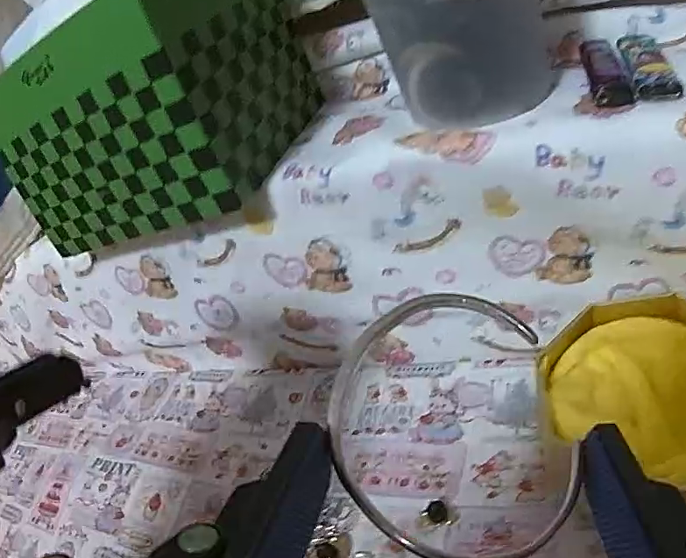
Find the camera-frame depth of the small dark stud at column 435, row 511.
243mm

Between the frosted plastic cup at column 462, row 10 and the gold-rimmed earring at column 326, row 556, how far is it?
265mm

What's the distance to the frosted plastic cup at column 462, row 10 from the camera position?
207mm

